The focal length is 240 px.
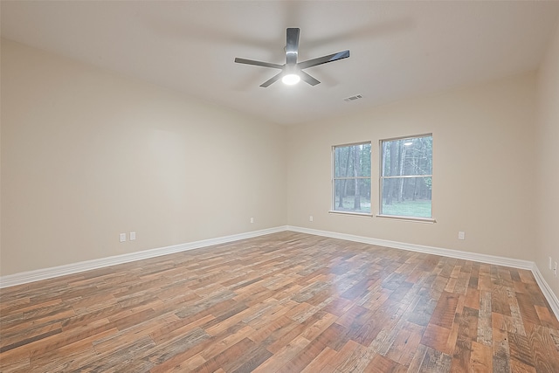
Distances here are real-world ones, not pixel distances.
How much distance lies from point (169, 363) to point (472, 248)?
14.5ft

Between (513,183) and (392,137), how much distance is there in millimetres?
1914

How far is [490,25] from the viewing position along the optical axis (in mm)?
2396

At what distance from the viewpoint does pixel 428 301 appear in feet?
7.92

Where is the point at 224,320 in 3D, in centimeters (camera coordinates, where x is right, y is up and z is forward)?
(-48, -116, 208)

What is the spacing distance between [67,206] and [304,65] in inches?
139

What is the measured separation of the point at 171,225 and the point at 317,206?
3.30m

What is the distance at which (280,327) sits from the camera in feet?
6.46

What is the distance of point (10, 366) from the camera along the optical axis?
1.53 m

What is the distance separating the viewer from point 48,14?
2.32 m

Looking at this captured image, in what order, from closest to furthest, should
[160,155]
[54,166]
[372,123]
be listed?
[54,166] < [160,155] < [372,123]

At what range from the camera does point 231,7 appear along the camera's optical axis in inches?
86.2

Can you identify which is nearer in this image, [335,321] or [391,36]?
[335,321]

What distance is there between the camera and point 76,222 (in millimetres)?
3229

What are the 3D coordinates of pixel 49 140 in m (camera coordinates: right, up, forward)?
(-2.93, 0.59, 3.04)

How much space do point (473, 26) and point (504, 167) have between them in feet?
7.41

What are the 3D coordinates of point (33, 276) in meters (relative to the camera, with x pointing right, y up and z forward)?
(-3.00, -1.10, 2.91)

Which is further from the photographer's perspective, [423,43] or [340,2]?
[423,43]

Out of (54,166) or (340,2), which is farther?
(54,166)

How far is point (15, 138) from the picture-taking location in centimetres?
281

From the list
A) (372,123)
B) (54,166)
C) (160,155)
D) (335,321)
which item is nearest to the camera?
(335,321)

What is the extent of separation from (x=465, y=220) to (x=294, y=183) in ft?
12.0

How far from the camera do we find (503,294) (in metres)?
2.56
